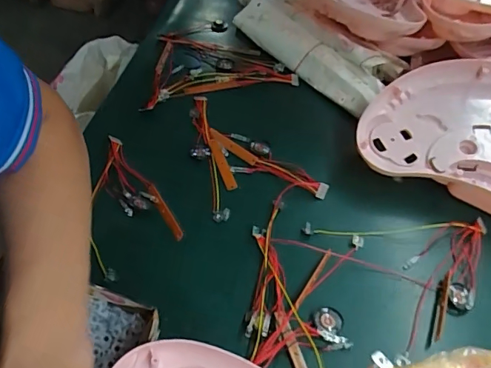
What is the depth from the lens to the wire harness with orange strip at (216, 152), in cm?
56.7
